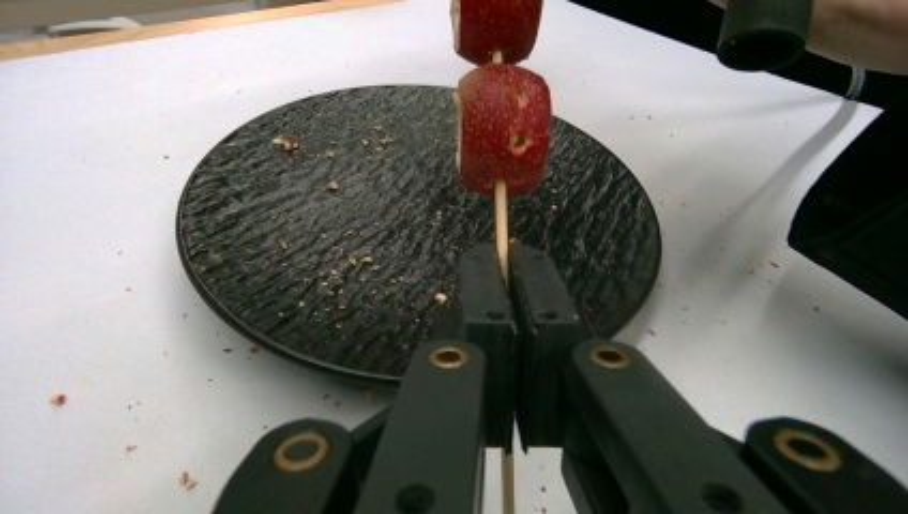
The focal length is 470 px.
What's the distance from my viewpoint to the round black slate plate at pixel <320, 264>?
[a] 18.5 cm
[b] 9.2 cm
a
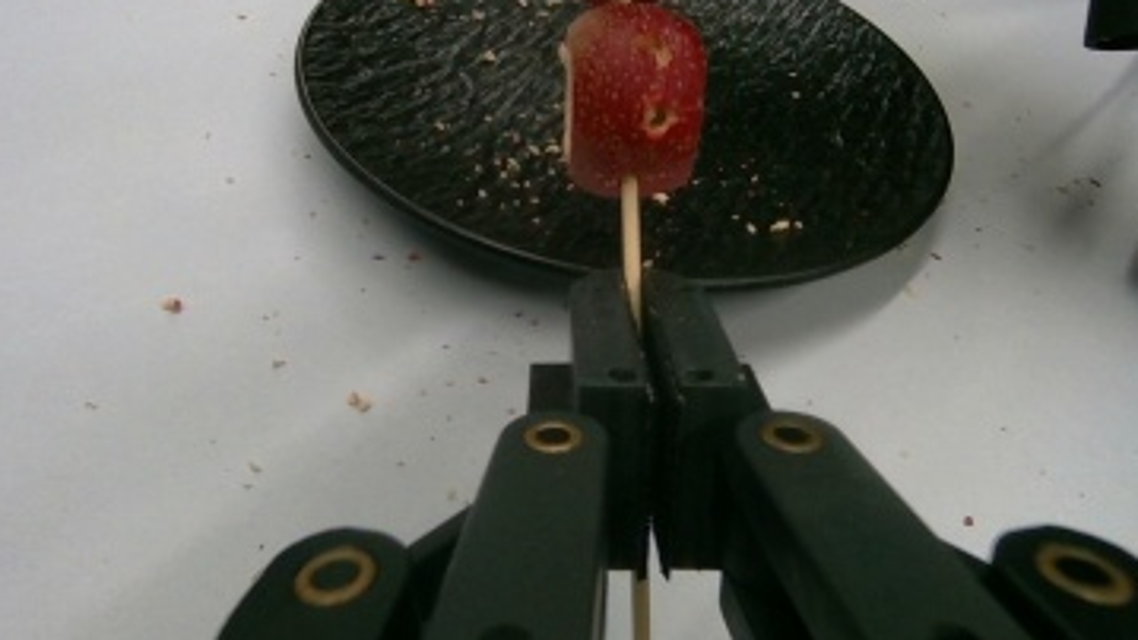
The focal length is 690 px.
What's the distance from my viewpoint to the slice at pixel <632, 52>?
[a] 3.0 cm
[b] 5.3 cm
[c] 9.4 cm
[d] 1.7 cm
c
